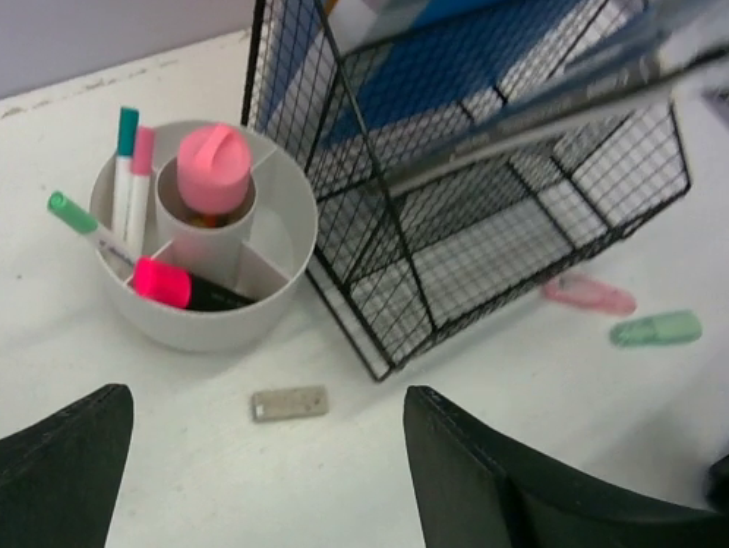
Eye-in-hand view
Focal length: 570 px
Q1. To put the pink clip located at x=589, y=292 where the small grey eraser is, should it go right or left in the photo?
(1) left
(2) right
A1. 1

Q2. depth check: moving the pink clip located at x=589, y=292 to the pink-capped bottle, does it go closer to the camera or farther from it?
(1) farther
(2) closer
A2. 2

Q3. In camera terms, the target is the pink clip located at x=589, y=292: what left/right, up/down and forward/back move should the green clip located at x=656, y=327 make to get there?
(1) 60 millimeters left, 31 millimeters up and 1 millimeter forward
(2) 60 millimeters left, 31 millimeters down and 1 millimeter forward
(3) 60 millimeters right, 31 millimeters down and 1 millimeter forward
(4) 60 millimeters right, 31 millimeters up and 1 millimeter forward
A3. 1

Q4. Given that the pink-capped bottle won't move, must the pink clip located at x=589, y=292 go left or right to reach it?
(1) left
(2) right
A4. 1

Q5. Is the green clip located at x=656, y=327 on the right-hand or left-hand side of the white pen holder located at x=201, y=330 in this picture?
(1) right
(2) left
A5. 1

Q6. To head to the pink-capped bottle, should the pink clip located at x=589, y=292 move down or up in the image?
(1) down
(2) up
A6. 2

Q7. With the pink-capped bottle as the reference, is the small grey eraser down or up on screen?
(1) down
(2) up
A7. 1

